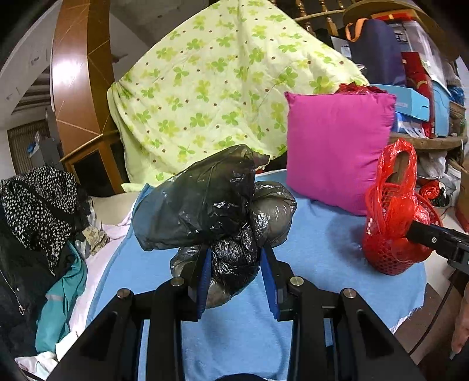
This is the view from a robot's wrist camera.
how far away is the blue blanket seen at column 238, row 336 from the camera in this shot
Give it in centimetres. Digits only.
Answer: 27.1
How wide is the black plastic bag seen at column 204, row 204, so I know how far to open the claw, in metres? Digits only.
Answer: 0.047
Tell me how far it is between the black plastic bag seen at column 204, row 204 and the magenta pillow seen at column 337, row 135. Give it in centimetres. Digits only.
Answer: 47.5
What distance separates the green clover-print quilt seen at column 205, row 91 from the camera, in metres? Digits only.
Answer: 0.948
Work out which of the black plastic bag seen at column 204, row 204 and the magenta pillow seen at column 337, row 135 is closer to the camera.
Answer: black plastic bag
